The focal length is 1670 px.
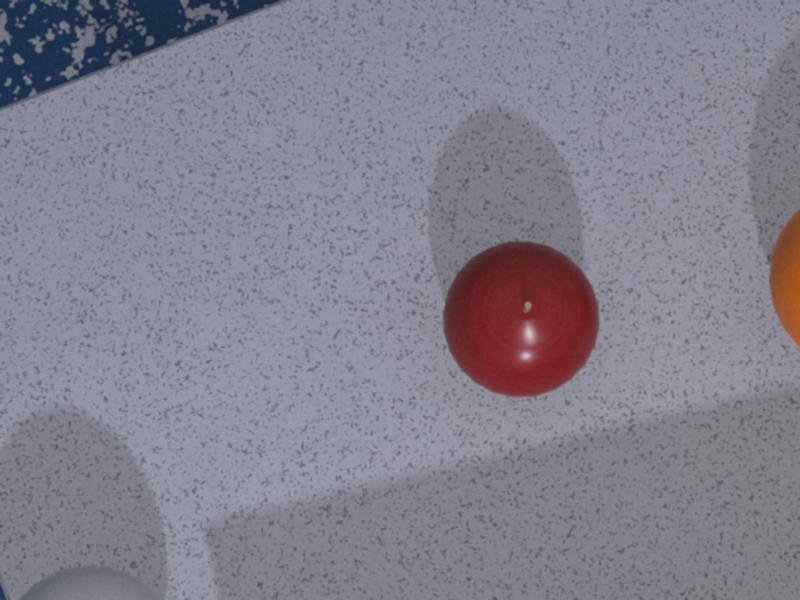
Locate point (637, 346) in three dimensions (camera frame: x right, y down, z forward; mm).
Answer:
(97, 19, 685)

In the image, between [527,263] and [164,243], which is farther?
[164,243]

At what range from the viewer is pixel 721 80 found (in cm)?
70.2

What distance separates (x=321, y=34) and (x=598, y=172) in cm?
13.0

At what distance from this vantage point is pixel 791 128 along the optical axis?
0.699m

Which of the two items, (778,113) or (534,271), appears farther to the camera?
(778,113)

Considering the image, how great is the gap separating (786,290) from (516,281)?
0.342ft

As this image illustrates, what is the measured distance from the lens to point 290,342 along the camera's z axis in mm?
686

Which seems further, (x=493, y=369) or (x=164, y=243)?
(x=164, y=243)

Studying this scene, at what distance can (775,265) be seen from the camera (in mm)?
650

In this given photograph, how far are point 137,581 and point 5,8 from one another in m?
0.987

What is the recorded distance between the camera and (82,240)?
0.692m

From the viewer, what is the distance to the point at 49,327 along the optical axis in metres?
0.687

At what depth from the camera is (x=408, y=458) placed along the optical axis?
679 millimetres

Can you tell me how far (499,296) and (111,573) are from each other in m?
0.180

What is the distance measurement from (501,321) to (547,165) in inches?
3.73

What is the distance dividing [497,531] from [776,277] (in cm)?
15.0

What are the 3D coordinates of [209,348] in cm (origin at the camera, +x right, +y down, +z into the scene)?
(-7.8, 2.0, 68.6)

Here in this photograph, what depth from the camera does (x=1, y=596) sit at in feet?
4.711

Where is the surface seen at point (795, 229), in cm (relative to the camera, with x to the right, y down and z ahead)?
(15.2, -2.7, 64.2)

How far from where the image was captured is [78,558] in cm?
67.3
